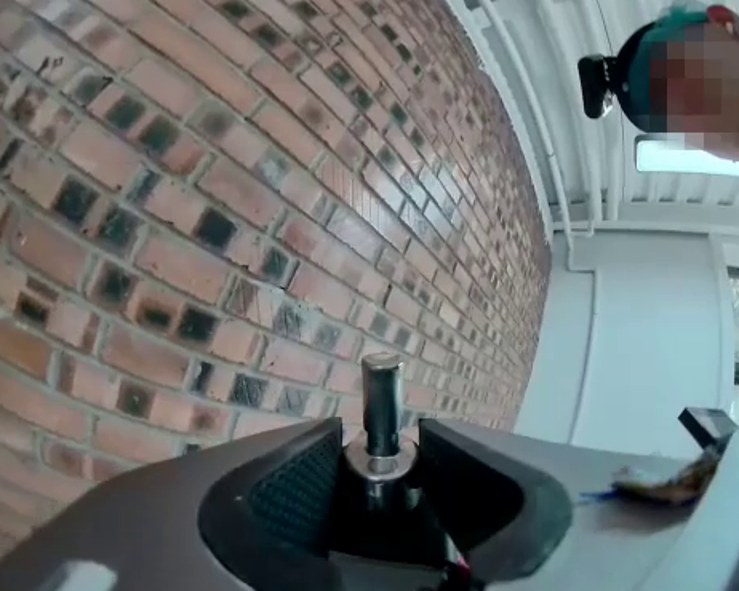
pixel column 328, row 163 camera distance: 39.3 cm.
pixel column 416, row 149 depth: 52.7 cm.
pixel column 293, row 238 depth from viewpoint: 37.1 cm.
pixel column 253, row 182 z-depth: 32.2 cm.
